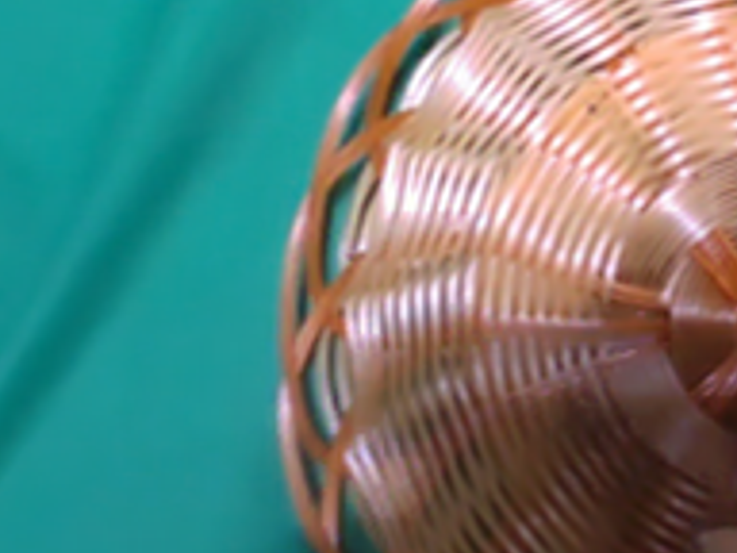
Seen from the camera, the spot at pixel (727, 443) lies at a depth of 38.8 cm.
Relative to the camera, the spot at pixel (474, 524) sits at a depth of 37.9 cm.
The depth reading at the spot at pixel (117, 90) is 38.3 cm.
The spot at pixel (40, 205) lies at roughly 38.7 cm from the camera.
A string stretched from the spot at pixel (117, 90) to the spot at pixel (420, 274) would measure 7.8 cm.
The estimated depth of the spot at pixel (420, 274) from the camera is 37.3 cm.
